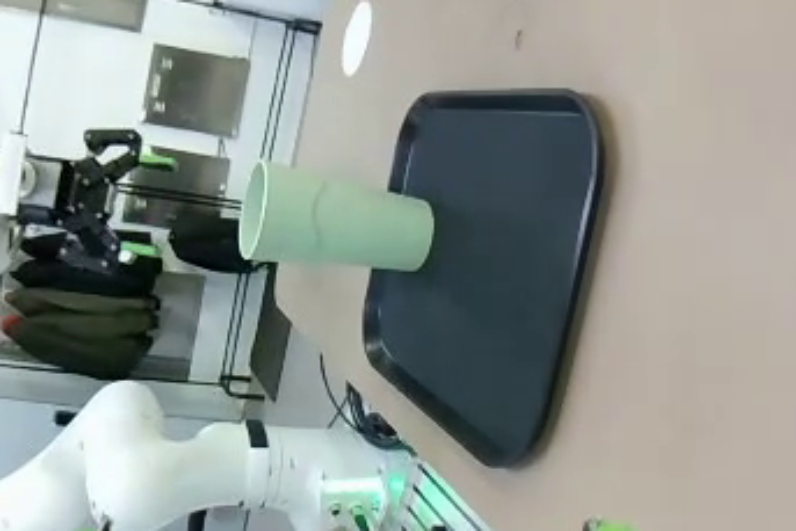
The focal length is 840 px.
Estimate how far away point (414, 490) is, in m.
1.037
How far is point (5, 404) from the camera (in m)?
4.125
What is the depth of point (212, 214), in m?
4.384
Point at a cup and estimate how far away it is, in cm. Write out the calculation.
Position in the image: (307, 216)
Endpoints: (243, 209), (433, 230)
Span in the image = √((433 - 243)² + (230 - 209)²) = 191 px
Physical span ≈ 16.9 cm
Distance = focal length · physical span / span in the image = 840 · 16.9 / 191 = 74.3 cm
